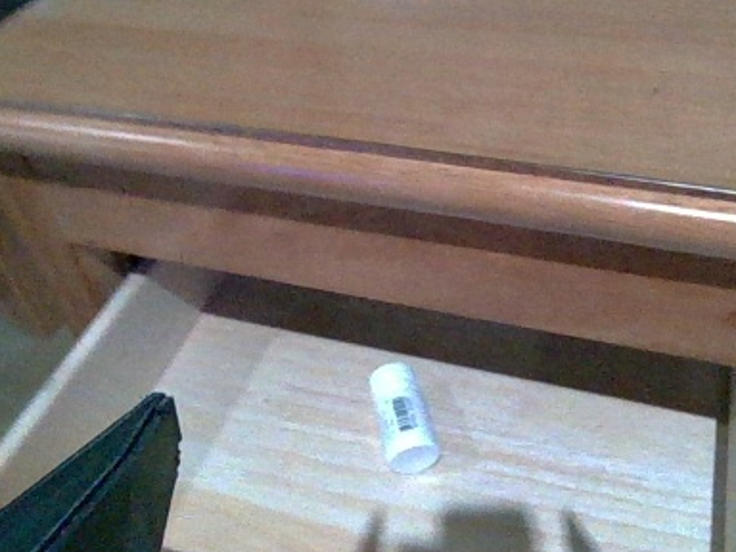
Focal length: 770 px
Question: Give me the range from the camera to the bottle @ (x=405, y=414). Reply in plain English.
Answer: Measured from the camera, the bottle @ (x=405, y=414) is 41.5 cm away.

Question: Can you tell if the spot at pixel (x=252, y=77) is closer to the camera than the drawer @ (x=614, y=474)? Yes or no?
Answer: Yes

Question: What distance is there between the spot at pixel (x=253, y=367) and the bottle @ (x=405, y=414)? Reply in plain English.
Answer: In the real scene, the spot at pixel (x=253, y=367) and the bottle @ (x=405, y=414) are separated by 10.8 cm, point to point.

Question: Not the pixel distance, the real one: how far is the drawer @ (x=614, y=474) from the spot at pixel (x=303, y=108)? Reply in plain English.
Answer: As the crow flies, the drawer @ (x=614, y=474) to the spot at pixel (x=303, y=108) is 25.4 cm.

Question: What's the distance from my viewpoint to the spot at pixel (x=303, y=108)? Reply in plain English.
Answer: The picture puts the spot at pixel (x=303, y=108) at a depth of 29.6 cm.

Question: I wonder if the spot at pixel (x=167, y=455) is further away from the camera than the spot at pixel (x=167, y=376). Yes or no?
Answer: No

